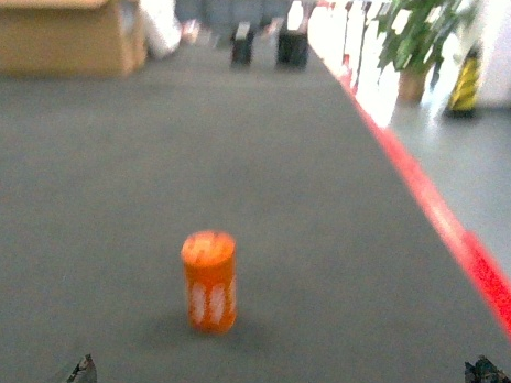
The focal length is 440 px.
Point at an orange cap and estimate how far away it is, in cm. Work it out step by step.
Location: (208, 281)
Endpoints: (185, 281), (235, 281)
Apparent size = 235 − 185 = 50 px
Real size ≈ 4.2 cm
Depth = focal length × real size / apparent size = 440 × 4.2 / 50 = 37.0 cm
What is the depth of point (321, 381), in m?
0.351
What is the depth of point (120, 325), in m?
0.409
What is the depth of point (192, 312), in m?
0.389
